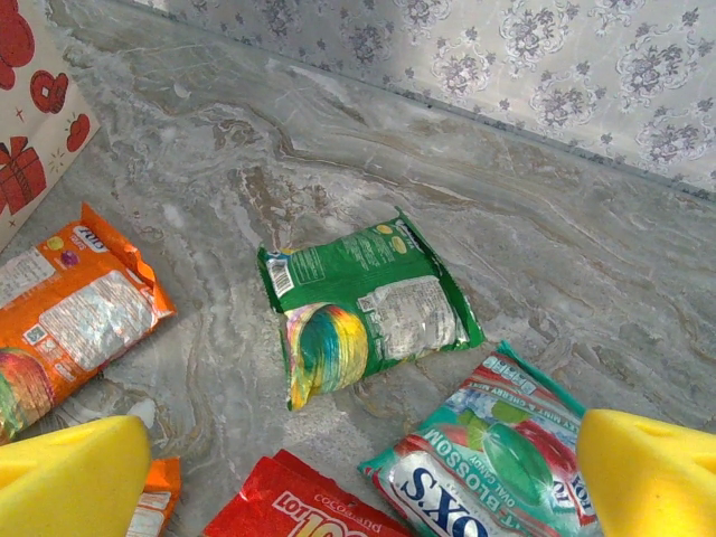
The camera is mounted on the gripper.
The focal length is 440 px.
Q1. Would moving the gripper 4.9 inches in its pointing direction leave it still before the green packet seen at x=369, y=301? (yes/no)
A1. Yes.

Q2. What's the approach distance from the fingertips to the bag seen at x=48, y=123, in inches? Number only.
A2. 13.6

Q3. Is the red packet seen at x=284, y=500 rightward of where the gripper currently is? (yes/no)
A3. No.

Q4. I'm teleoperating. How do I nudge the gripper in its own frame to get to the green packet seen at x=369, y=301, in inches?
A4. 0.3 to the right; 3.4 down; 8.3 forward

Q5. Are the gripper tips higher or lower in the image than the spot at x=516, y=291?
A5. Lower.

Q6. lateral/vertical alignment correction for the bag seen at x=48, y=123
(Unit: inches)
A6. 11.1 to the left; 0.9 up

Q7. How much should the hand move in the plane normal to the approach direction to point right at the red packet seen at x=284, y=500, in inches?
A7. 1.7 to the left; 6.1 down

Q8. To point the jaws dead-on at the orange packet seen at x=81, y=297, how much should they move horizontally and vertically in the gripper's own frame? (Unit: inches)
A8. 8.2 to the left; 3.3 down

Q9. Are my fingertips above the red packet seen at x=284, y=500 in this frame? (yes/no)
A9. Yes.

